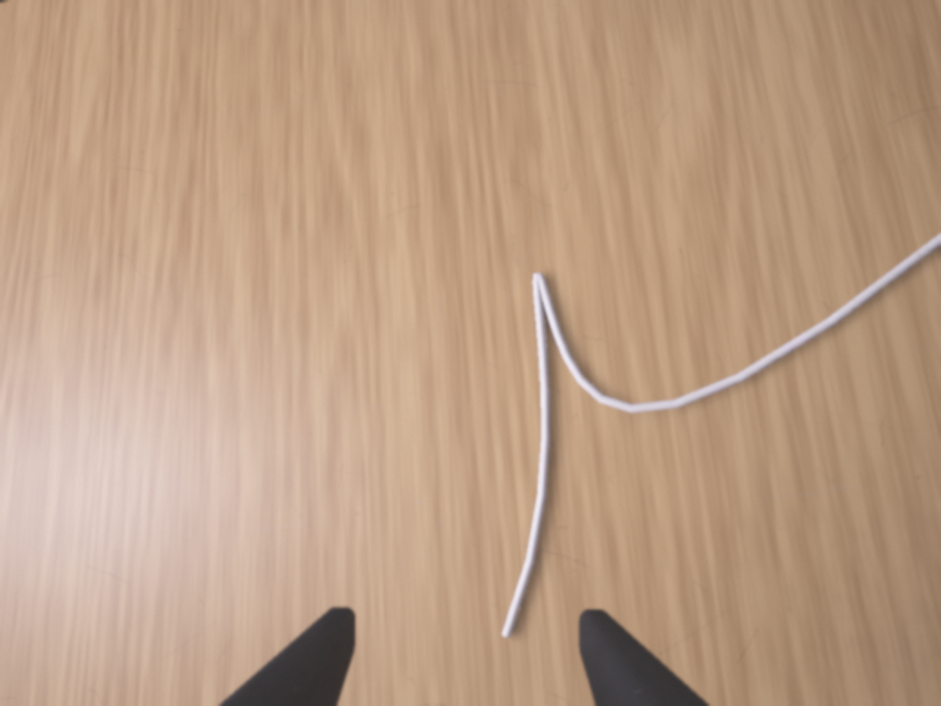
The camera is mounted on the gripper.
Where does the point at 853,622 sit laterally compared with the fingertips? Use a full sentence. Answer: With respect to the gripper tips, the lateral displacement of the point at 853,622 is 5.2 inches right.
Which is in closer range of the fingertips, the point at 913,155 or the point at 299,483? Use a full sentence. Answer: The jaws are nearer to one of the point at 913,155 and the point at 299,483, namely the point at 299,483.
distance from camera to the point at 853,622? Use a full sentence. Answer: Relative to the camera, the point at 853,622 sits at a depth of 8.3 inches.
